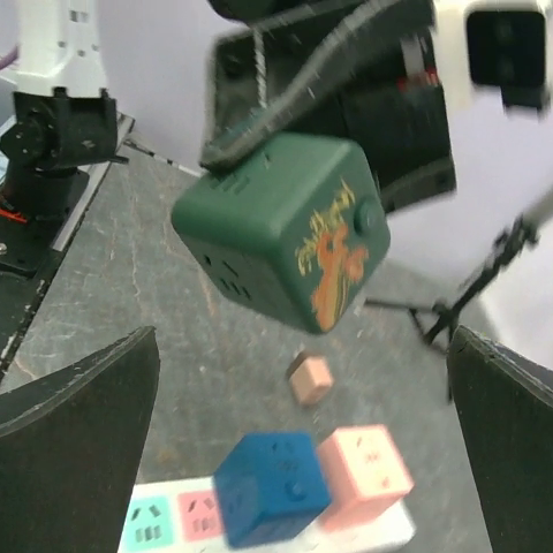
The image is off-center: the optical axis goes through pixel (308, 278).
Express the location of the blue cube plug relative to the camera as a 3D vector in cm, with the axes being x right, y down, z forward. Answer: (-2.7, 13.8, 34.3)
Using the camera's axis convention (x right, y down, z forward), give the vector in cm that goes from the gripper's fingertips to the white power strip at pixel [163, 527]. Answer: (-9.9, 15.5, 19.2)
